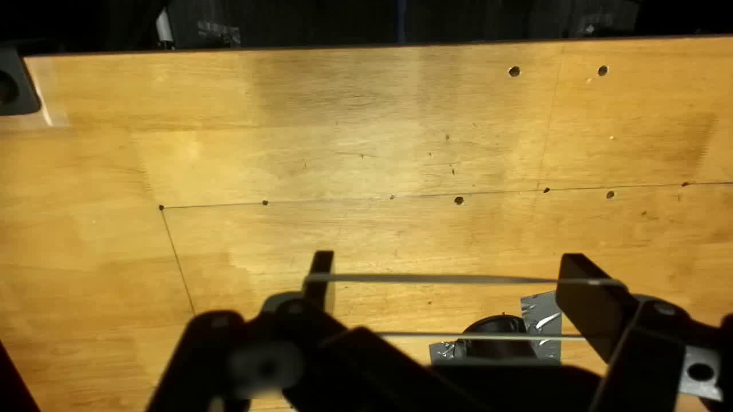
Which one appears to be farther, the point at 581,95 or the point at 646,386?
the point at 581,95

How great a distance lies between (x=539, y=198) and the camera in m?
0.43

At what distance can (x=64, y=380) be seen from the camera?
1.748 feet

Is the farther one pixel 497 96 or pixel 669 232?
pixel 669 232

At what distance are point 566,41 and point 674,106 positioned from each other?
5.05 inches

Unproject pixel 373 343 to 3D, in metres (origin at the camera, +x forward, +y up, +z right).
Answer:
(0.093, -0.030, 0.001)

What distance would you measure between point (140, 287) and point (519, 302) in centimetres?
43.5

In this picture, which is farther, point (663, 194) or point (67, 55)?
point (663, 194)

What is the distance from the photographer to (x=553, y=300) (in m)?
0.50

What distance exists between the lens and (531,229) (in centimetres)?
45.3

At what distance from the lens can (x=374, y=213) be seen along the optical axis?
1.425 feet

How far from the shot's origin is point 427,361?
53.9cm

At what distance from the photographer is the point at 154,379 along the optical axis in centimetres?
53.7

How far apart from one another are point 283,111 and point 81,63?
0.560ft

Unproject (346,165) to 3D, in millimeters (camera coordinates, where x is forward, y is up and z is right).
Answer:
(408, 41, -21)

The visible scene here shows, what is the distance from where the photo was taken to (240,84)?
36.6cm

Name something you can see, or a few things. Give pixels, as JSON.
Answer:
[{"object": "elastic", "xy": [464, 279]}]

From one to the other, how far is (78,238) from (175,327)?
0.14 meters
